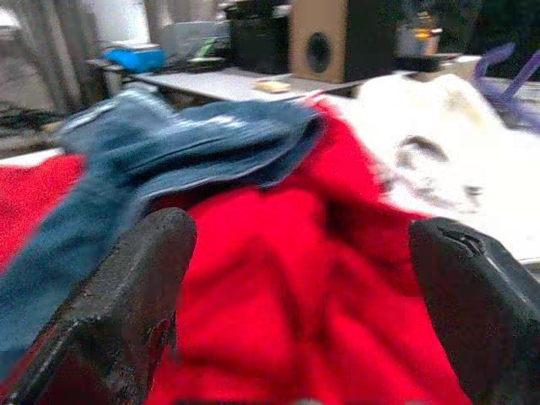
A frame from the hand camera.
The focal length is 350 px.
point 444,230 z-depth = 0.08m
point 463,216 to point 178,217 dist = 0.28m
closest between point 284,114 and point 178,217 = point 178,217
point 273,174 camera range = 0.23m
point 463,216 camera depth = 0.30m
